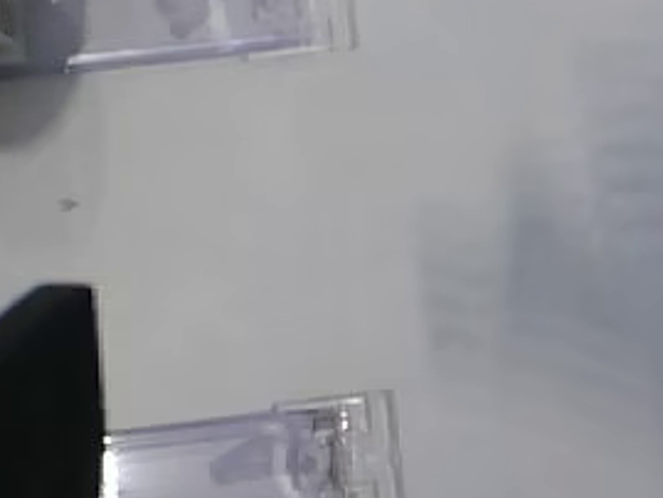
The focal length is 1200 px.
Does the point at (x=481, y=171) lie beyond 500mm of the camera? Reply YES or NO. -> NO
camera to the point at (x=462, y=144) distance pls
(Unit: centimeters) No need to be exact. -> 39cm
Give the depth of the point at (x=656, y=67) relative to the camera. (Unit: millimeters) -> 383mm
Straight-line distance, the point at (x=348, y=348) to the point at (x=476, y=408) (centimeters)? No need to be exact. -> 4cm
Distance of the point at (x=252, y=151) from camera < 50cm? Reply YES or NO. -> YES
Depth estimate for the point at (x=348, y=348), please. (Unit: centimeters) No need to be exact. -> 39cm
